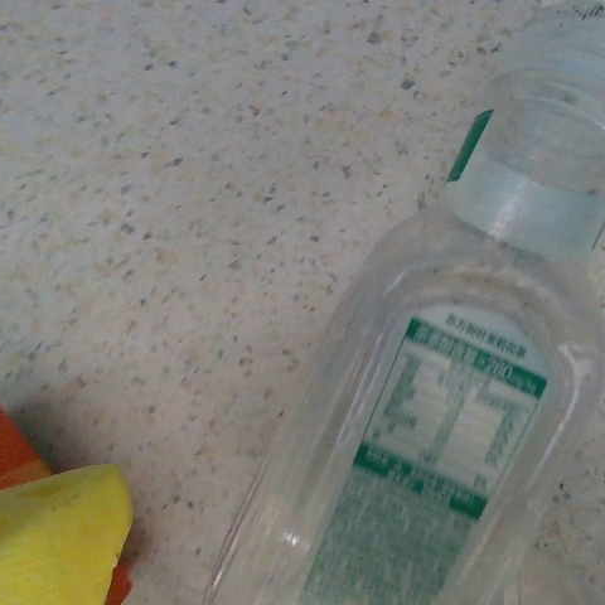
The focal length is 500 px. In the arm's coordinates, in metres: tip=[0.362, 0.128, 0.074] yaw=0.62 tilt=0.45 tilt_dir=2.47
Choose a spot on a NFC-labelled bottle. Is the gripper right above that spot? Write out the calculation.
NFC-labelled bottle: at (401, 492)
Going straight down, the gripper lands at: (372, 488)
Error right in the picture ≈ 0.006 m
Error up in the picture ≈ 0.000 m
Picture right, in the arm's axes = (cos(yaw), sin(yaw)) = (cos(0.62), sin(0.62)) = (0.814, 0.581)
Picture up, in the arm's axes = (-sin(yaw), cos(yaw)) = (-0.581, 0.814)
Move = error right × picture right + error up × picture up = 0.006 × (0.814, 0.581) + 0.000 × (-0.581, 0.814) = (0.005, 0.003) m
Goal = tip + move = (0.362, 0.128) + (0.005, 0.003) = (0.367, 0.131) m
Distance to move = √(0.005² + 0.003²) = 0.006 m
Lined up (within 0.02 m)? 0.006 < 0.02, so yes
